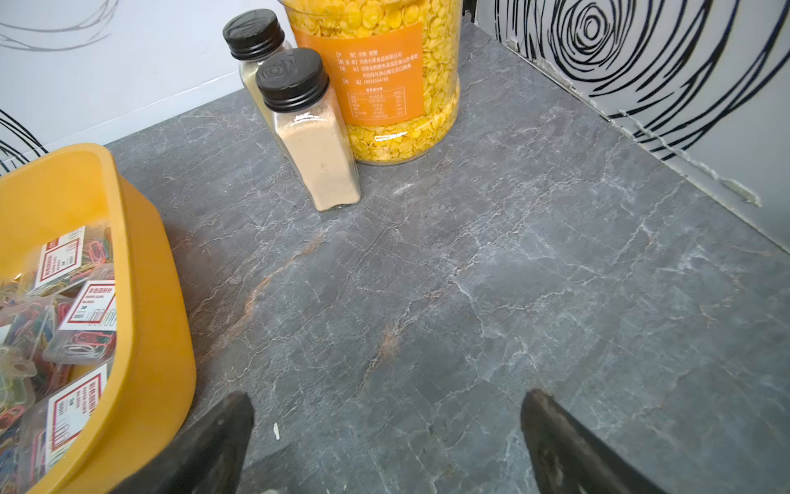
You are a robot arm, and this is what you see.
Should a rope on the yellow tray at (67, 191) be pulled leftwards to centre it in the frame?
A. no
B. yes
Answer: A.
Suppose the image were accidentally flipped left-to-right. On which side of centre would the yellow tray at (67, 191) then be, left or right?
A. left
B. right
Answer: B.
